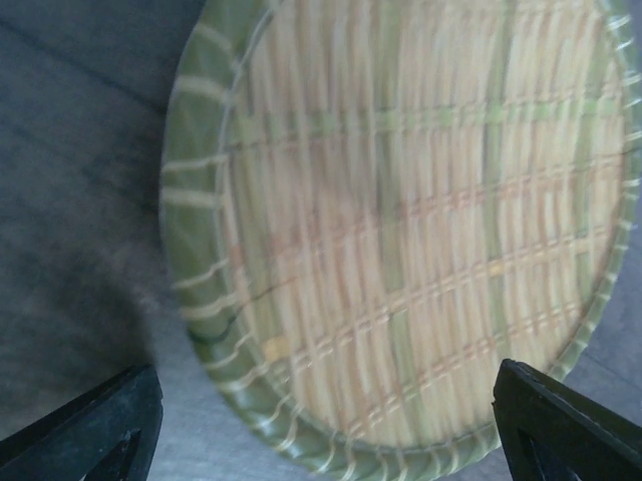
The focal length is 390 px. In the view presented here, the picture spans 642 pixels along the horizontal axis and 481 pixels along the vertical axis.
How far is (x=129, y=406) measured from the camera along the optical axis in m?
0.08

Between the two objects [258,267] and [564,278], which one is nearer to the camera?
[258,267]

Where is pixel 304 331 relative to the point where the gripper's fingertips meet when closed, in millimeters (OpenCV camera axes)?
(-6, -10, 14)

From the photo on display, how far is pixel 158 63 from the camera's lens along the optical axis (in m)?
0.09

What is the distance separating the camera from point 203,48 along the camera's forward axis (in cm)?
7.7

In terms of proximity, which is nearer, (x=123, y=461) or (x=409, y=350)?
(x=123, y=461)

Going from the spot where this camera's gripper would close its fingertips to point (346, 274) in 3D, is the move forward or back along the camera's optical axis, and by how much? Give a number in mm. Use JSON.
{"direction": "forward", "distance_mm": 21}

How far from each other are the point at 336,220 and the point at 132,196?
5.3 centimetres

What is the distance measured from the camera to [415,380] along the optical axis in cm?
13.6

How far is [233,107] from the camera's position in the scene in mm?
86

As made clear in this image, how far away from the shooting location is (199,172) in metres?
0.08

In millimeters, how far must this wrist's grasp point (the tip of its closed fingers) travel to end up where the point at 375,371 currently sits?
36

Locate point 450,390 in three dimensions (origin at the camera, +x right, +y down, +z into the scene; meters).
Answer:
(0.046, 0.053, 0.143)

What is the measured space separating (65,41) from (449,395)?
153 millimetres

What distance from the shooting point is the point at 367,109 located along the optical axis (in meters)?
0.11

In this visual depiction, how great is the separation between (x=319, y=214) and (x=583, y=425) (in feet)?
0.24

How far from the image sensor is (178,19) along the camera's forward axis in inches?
3.68

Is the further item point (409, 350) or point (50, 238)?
point (409, 350)

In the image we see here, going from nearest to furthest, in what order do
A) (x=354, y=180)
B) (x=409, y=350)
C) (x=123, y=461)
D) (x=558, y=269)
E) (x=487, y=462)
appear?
1. (x=123, y=461)
2. (x=354, y=180)
3. (x=409, y=350)
4. (x=558, y=269)
5. (x=487, y=462)

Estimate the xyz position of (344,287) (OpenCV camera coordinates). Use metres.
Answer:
(0.006, 0.013, 0.116)

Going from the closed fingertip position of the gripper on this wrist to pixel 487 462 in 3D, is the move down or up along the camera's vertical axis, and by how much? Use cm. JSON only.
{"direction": "down", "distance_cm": 7.1}

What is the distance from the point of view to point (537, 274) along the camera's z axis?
0.16 m

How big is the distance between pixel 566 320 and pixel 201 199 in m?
0.15

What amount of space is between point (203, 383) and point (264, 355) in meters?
0.02

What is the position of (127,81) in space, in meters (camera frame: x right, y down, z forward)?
(-0.046, -0.038, 0.091)

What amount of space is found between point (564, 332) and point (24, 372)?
0.18 metres

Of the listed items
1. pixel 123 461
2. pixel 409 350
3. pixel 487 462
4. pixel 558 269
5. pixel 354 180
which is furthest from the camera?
pixel 487 462
